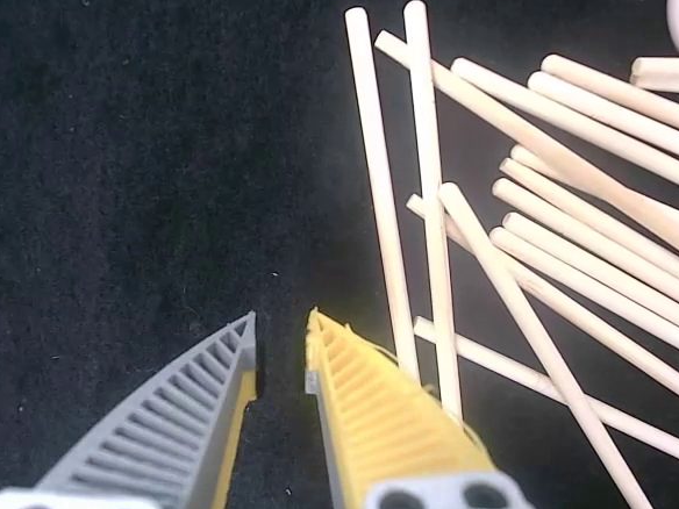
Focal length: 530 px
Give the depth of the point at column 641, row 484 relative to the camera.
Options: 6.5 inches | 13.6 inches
6.5 inches
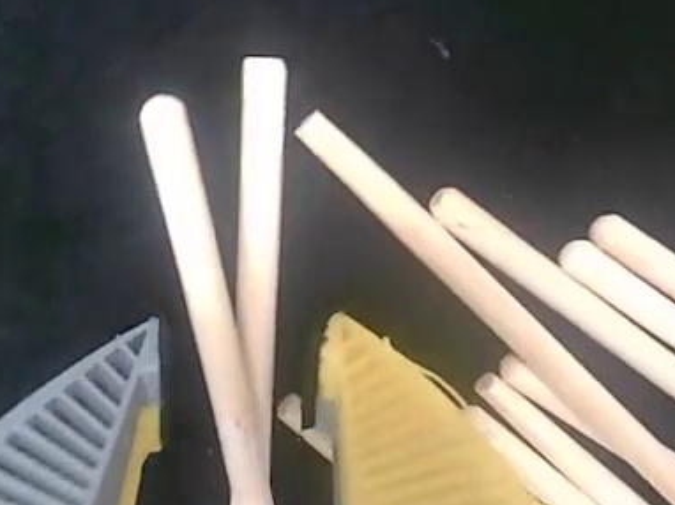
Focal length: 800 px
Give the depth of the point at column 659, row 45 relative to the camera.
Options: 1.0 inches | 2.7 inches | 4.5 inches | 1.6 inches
4.5 inches
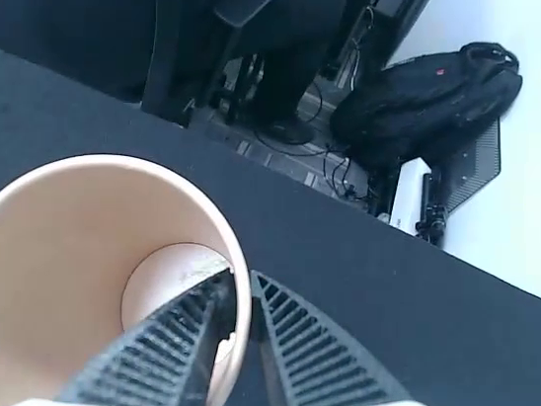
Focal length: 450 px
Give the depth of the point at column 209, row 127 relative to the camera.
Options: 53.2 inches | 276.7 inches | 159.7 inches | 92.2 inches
53.2 inches
